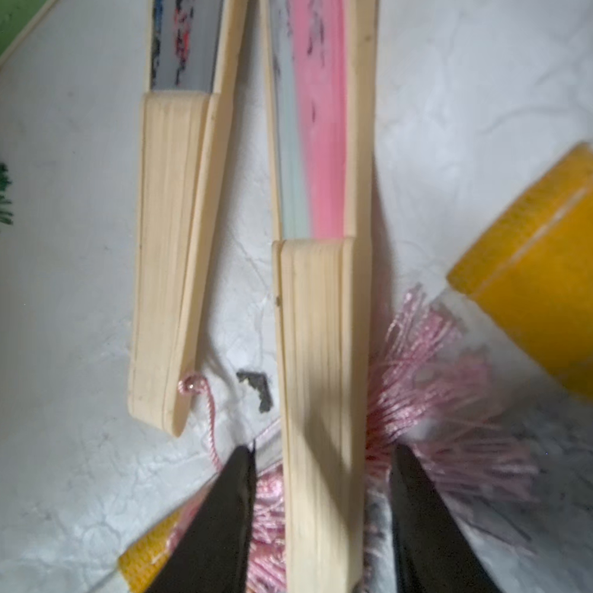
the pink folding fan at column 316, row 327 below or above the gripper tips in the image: above
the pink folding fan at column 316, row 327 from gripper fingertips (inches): 1.3
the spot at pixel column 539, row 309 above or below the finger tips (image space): above
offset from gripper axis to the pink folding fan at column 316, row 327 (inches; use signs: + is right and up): [-0.1, 0.9]
